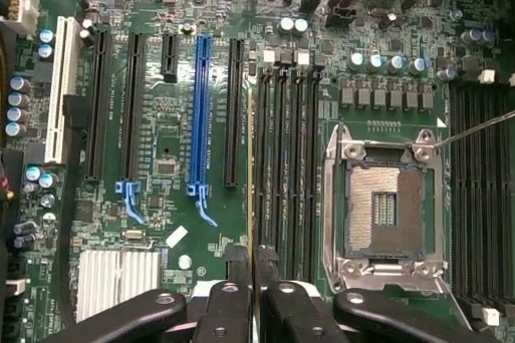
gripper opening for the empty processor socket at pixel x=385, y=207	0.047 m.
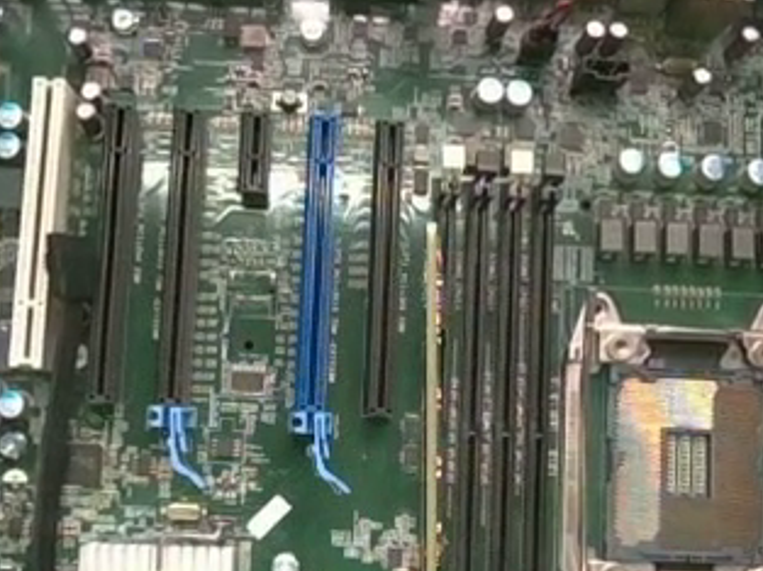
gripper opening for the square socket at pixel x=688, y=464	0.048 m.
